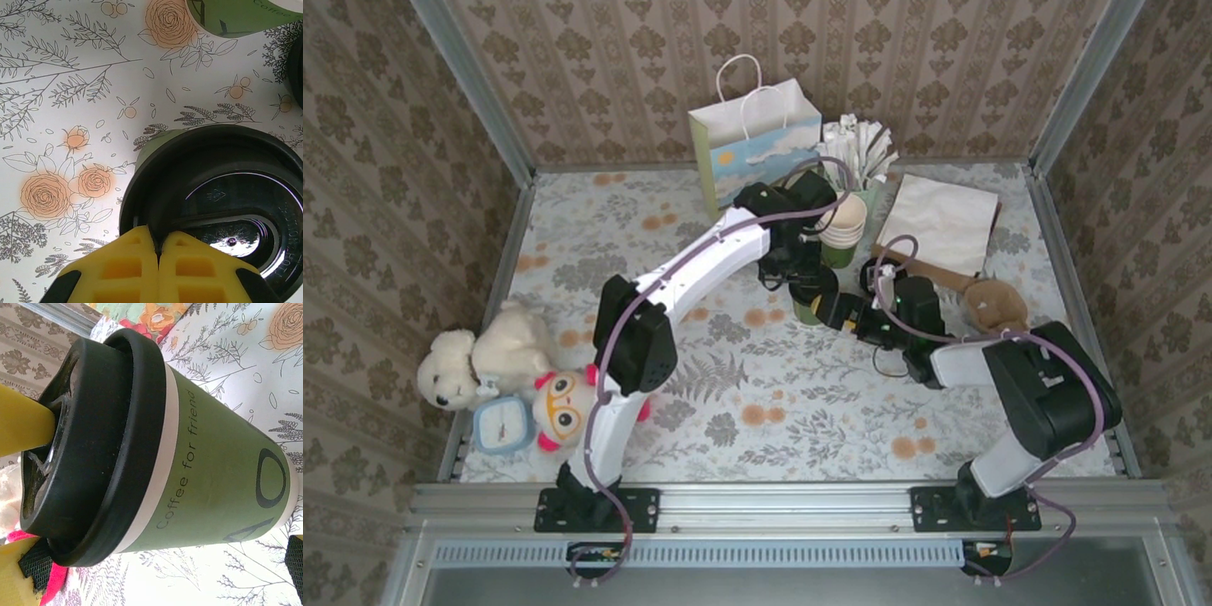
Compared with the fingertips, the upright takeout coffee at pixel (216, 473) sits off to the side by 0.6 inches right.
